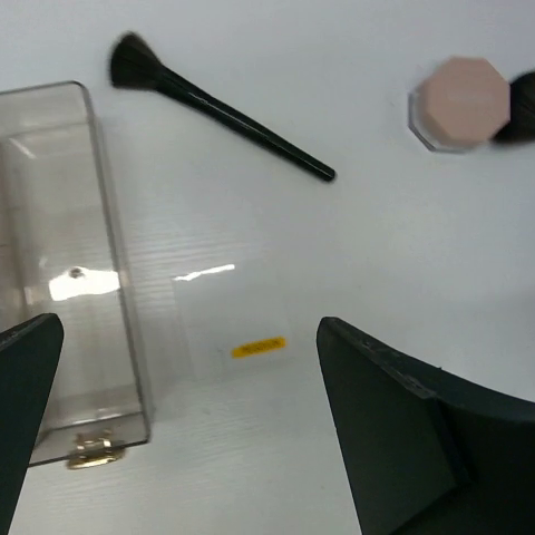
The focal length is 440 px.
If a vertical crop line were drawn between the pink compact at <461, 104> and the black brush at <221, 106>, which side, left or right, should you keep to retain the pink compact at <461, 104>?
Right.
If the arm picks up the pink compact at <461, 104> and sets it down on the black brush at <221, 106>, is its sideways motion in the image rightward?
No.
